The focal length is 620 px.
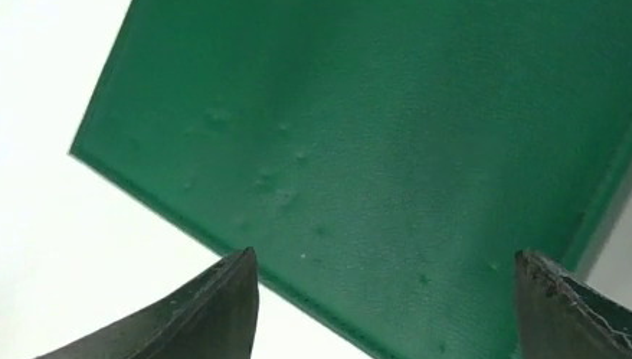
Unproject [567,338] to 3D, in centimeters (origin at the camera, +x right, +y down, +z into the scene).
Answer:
(4.2, 2.7, 9.9)

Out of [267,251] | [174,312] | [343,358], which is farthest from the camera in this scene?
[343,358]

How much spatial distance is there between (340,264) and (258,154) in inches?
2.23

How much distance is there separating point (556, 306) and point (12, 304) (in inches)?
17.50

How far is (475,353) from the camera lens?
8.11 inches

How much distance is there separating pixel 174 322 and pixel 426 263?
132 mm

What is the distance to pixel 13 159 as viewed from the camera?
1.552ft

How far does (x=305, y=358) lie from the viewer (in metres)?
0.342

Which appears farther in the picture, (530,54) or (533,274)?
(530,54)

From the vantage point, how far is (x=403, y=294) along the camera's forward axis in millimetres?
220

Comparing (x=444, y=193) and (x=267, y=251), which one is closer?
(x=444, y=193)

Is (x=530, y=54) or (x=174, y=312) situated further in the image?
(x=530, y=54)

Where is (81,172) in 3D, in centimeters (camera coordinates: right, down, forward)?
(-15.5, -0.5, 43.8)

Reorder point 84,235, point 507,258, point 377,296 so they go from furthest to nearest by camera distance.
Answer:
point 84,235
point 377,296
point 507,258

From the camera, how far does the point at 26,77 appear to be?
1.548 ft

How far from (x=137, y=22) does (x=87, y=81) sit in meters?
0.164

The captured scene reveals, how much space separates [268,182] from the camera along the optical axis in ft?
0.825

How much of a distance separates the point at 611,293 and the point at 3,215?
1.356 ft

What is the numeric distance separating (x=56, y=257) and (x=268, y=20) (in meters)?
0.270

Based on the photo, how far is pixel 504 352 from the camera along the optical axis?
201 mm

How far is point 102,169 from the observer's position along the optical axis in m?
0.299

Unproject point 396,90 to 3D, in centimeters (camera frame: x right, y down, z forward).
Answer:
(3.0, -3.3, 22.7)

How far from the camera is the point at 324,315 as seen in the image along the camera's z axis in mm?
236
